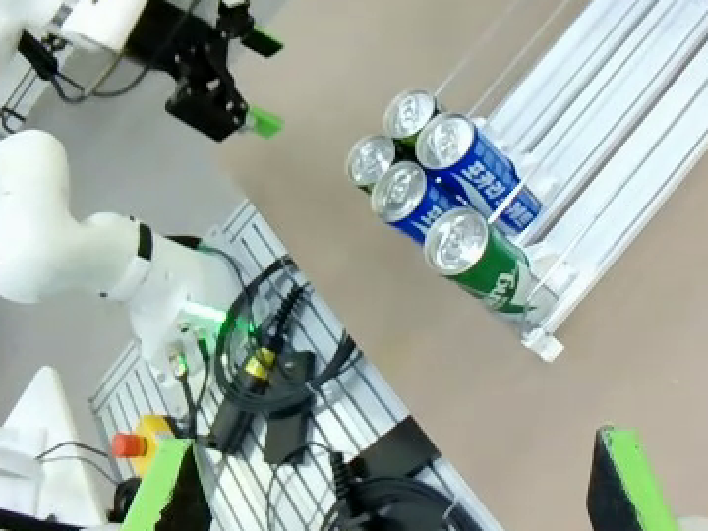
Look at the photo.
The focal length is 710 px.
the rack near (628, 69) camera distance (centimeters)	62.3
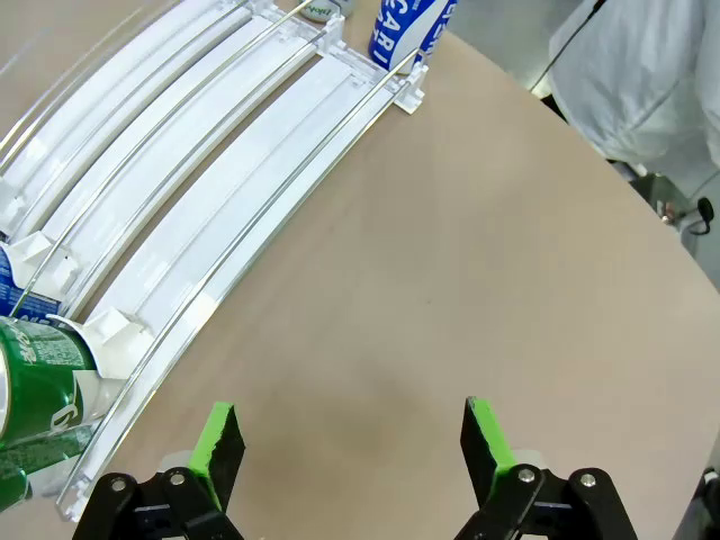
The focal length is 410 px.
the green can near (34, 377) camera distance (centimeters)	11.1
